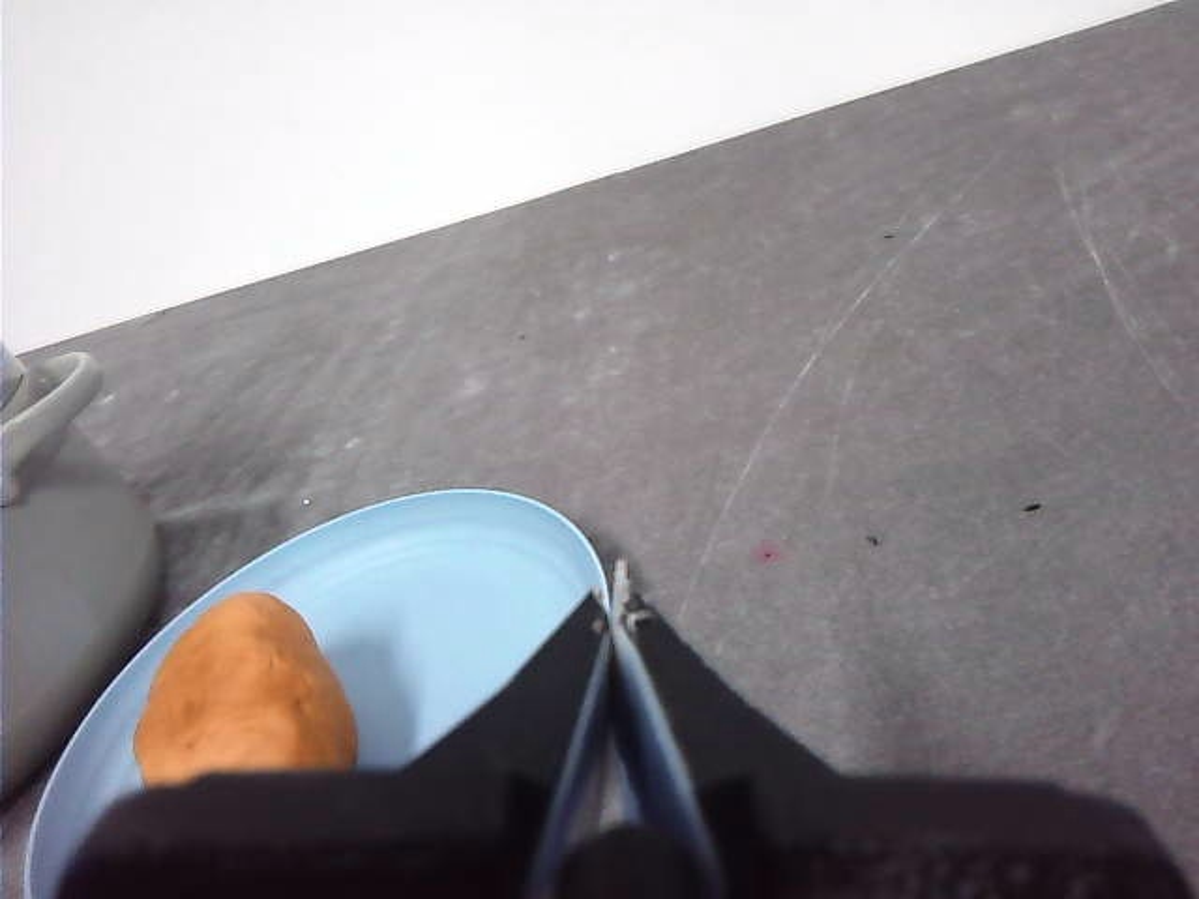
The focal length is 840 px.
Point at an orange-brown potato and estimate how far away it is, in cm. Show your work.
Position in the image: (248, 697)
Opposite edges: (151, 693), (336, 677)
Size in the image = sqrt((336 - 151)^2 + (693 - 677)^2) = 186 px
Real size ≈ 5.5 cm
Depth = focal length * real size / size in the image = 840 * 5.5 / 186 = 24.8 cm
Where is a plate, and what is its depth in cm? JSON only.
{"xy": [426, 594], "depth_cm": 33.9}
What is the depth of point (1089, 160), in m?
0.47
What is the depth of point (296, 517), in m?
0.43
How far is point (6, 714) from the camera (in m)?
0.30
